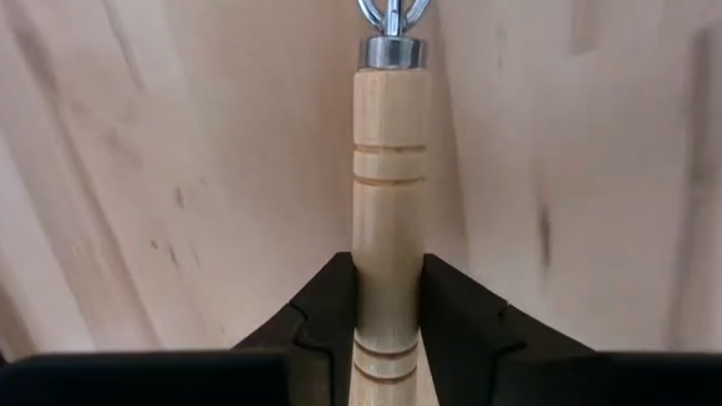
Camera-to-pixel x=10, y=174 range?
1: 0.077 meters
2: 0.125 meters
2
Quick one: depth of the rake at pixel x=387, y=165?
1: 0.142 meters
2: 0.087 meters
3: 0.230 meters
2
Does pixel x=248, y=167 fall at a range of less than 0.076 meters from the camera?
1: No
2: Yes
1
Tell me which of pixel x=716, y=203 and pixel x=174, y=309 sits nearer to the lens.
1: pixel x=174, y=309
2: pixel x=716, y=203
2
how far away is pixel x=62, y=182 from the camera in this shot
1: 0.125 meters
2: 0.085 meters
3: 0.058 meters
4: 0.040 meters
1
How far is pixel x=10, y=174 located from the rake at pixel x=387, y=165?
1: 0.065 meters
2: 0.125 meters
2
